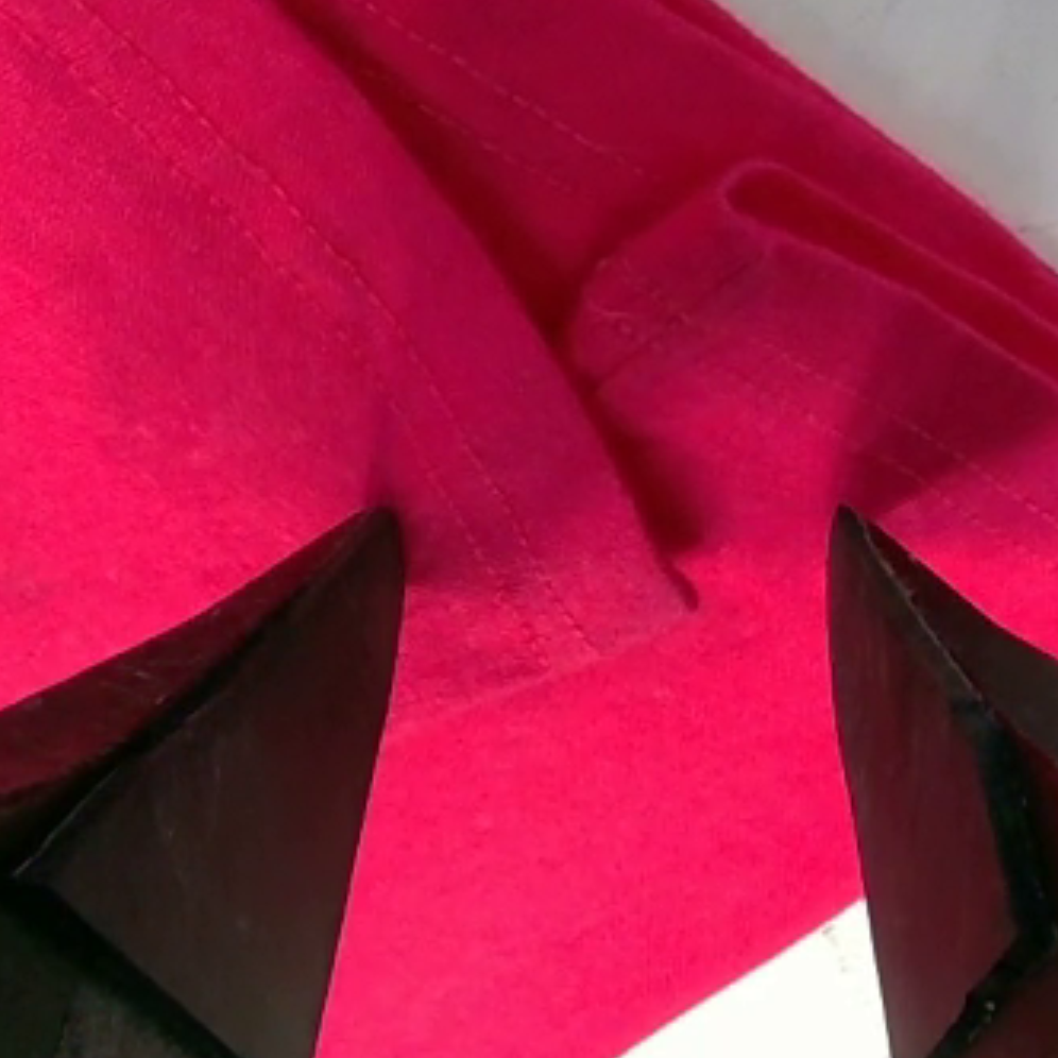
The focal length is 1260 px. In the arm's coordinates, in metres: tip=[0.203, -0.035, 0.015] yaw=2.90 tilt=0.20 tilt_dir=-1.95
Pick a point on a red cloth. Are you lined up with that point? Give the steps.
Red cloth: pixel (157, 160)
Where the gripper would land: (609, 547)
Error right in the picture ≈ -0.041 m
Error up in the picture ≈ 0.051 m
Picture right, in the arm's axes = (cos(yaw), sin(yaw)) = (cos(2.90), sin(2.90)) = (-0.971, 0.239)
Picture up, in the arm's axes = (-sin(yaw), cos(yaw)) = (-0.239, -0.971)
Move = error right · picture right + error up · picture up = -0.041 · (-0.971, 0.239) + 0.051 · (-0.239, -0.971) = (0.028, -0.059) m
New position = tip + move = (0.203, -0.035) + (0.028, -0.059) = (0.231, -0.094) m
Length of the move = √(0.028² + (-0.059)²) = 0.065 m
Lined up (within 0.02 m)? 0.065 ≥ 0.02, so no
